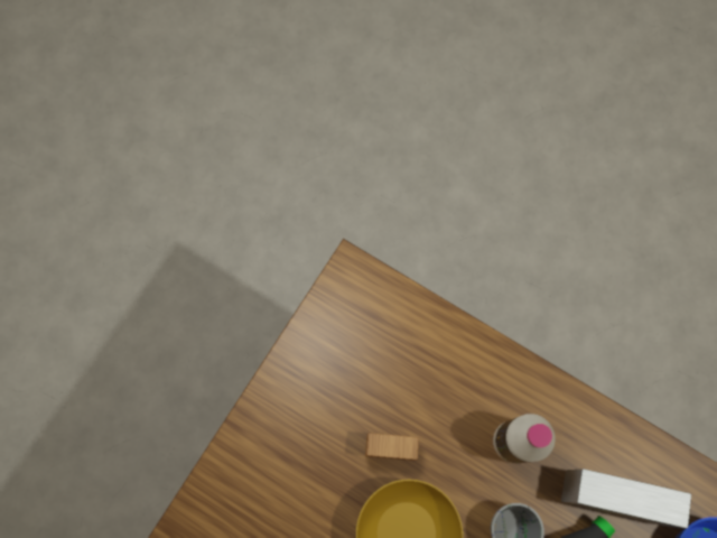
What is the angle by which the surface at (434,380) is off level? 0°
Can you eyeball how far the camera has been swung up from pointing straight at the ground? 15°
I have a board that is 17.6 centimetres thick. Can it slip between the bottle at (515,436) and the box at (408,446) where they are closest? No
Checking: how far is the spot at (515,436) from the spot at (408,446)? 15.1 centimetres
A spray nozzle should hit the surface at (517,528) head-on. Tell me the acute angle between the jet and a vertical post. 0°
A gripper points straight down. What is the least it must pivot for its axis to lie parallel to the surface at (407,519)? 90°
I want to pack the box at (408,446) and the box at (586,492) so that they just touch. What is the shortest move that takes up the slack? 21.6 centimetres
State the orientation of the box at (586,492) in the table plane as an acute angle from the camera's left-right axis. 13°
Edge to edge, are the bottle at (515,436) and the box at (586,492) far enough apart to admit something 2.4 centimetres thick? Yes
